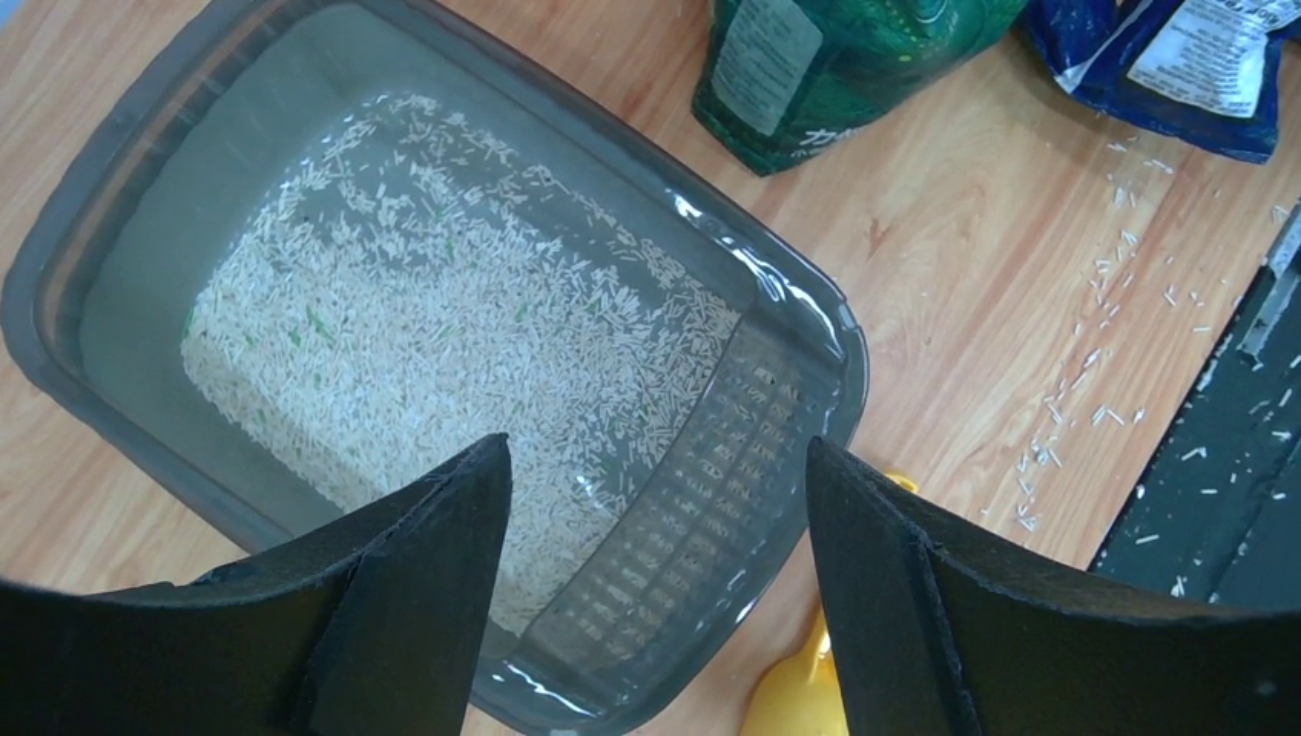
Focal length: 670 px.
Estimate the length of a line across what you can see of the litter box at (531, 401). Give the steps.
True size ≈ 34.2 cm
Edge pixels: (110, 117), (778, 568)
Size in pixels = √((778 - 110)² + (568 - 117)²) = 806 px
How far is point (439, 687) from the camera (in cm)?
10.2
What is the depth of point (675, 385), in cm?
37.5
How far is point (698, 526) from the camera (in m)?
0.30
